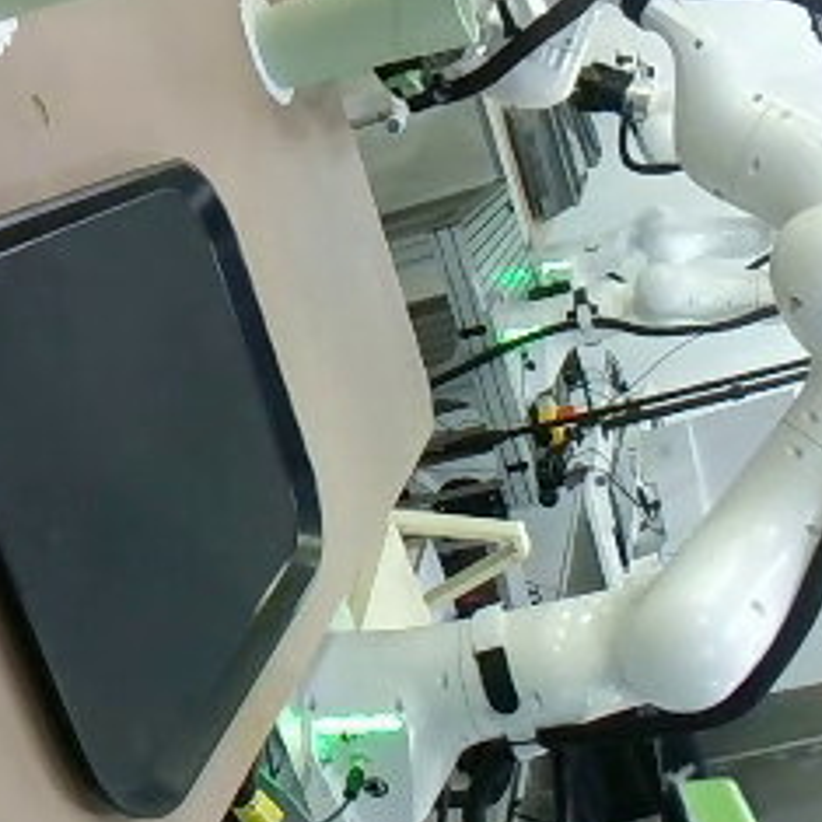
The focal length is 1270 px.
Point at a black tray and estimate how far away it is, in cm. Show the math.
Pixel: (127, 459)
Edge pixels: (43, 204), (220, 735)
Size in the image = sqrt((220 - 43)^2 + (735 - 204)^2) = 560 px
Actual size: about 26.5 cm
Distance from the camera = focal length * actual size / size in the image = 1270 * 26.5 / 560 = 60.1 cm
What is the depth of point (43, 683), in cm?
48.9
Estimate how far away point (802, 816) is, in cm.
382.5
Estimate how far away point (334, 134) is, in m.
1.082
